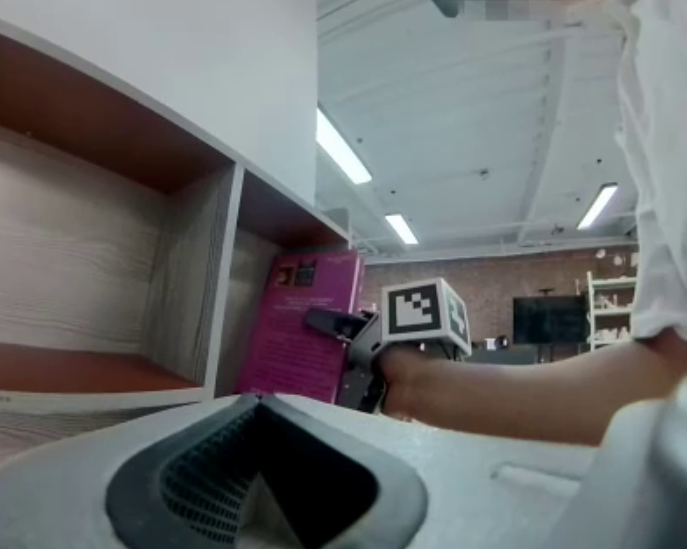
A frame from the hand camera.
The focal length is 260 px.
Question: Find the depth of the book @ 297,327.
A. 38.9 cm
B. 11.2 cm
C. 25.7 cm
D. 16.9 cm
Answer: A. 38.9 cm

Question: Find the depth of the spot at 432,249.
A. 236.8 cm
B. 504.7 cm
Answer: B. 504.7 cm

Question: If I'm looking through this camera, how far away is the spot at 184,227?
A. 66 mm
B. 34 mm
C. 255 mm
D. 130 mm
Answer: C. 255 mm

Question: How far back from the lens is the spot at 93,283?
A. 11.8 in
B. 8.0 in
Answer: B. 8.0 in

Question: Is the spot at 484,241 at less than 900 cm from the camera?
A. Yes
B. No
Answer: A. Yes

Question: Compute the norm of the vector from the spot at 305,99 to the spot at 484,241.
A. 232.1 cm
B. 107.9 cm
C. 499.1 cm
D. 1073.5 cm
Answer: C. 499.1 cm

